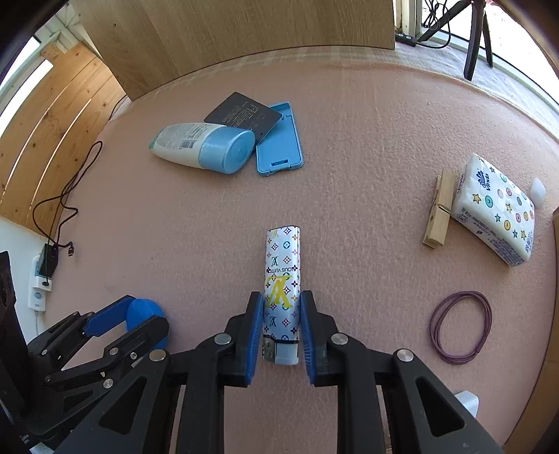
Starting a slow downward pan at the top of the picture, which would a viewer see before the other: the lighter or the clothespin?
the clothespin
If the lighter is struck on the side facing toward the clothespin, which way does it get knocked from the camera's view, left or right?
left
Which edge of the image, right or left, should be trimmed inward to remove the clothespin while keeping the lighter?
right
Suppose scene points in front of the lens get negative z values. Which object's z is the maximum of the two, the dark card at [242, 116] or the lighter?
the lighter
